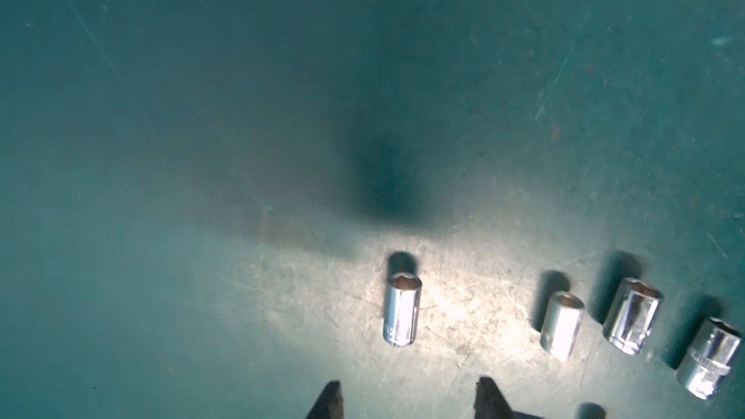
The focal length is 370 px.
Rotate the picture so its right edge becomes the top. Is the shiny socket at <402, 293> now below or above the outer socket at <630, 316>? Below
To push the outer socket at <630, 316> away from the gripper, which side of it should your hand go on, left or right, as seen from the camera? Left
